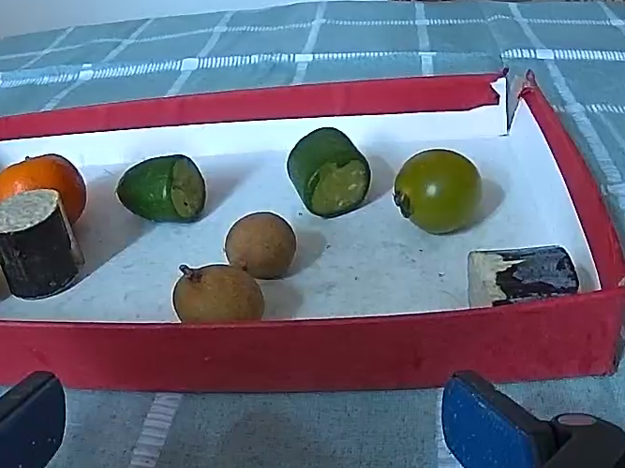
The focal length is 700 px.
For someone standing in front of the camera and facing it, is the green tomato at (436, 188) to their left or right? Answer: Left.
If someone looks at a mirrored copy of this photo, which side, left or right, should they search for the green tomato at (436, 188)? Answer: Left.
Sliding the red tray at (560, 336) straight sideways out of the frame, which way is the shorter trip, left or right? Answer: Right.
